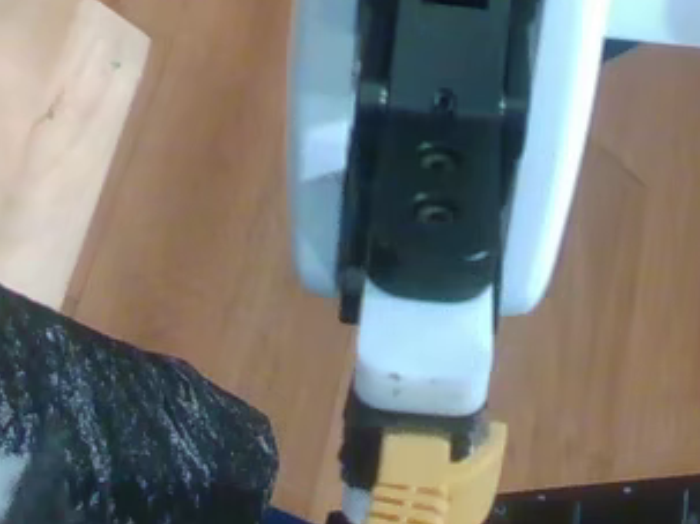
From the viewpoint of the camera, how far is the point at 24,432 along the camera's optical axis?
0.533 meters

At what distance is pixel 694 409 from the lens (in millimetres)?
2464

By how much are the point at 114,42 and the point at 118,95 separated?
0.029 metres

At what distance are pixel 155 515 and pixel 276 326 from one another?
1.286m

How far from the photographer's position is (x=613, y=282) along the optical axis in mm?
2355

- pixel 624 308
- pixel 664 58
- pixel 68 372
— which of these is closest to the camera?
pixel 68 372

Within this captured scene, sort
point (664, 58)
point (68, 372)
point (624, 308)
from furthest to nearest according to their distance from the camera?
point (664, 58) > point (624, 308) > point (68, 372)

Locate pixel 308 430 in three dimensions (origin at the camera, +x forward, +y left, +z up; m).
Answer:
(1.867, 0.053, -0.218)

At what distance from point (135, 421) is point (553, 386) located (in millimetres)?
1681

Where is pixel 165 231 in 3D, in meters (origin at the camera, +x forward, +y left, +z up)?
(1.750, 0.226, 0.038)

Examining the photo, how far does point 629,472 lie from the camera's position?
7.542ft

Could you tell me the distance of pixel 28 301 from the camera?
550 millimetres

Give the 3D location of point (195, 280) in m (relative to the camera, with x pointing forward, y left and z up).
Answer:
(1.770, 0.191, -0.022)

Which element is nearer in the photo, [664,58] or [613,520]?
[613,520]

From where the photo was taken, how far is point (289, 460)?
1.835 meters

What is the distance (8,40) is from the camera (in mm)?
676

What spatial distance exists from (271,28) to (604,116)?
0.742 m

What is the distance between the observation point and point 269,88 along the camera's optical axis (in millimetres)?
1914

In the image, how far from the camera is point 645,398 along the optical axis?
2.366 m

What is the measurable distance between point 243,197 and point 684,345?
0.993 meters

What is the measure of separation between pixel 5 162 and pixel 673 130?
207.2 cm
